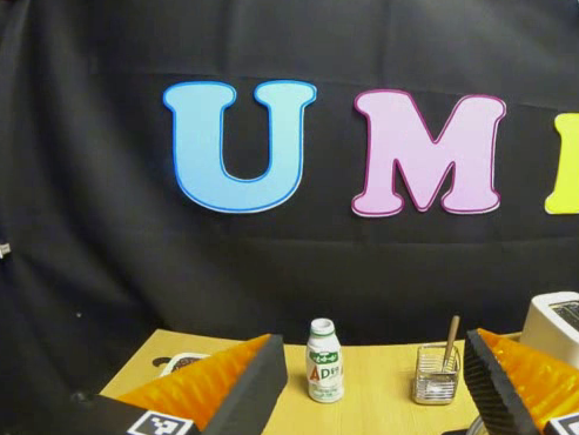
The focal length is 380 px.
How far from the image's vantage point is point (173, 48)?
75.0 centimetres

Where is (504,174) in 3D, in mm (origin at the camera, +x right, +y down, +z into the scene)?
(516, -107, 796)

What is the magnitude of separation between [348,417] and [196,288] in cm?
48.1

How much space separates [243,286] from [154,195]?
1.022ft

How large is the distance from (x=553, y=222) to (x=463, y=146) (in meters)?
0.369

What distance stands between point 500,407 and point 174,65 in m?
0.870

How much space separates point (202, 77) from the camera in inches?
30.15

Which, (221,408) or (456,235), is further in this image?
(456,235)

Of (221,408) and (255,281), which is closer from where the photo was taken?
(221,408)

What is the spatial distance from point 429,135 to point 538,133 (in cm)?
30.5

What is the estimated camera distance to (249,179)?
823mm

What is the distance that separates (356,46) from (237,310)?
753 mm

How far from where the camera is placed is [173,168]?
31.91 inches

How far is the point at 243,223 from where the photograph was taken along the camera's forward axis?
0.844m

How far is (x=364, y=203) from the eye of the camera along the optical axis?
2.710 ft

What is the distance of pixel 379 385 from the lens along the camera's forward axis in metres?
0.665

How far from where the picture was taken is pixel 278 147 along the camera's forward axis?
799 millimetres

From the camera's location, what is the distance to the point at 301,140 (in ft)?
2.601

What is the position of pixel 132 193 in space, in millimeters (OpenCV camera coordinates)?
(-371, -51, 827)

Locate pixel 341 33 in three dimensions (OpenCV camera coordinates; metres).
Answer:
(0.100, -0.458, 0.733)

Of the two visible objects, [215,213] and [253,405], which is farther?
[215,213]
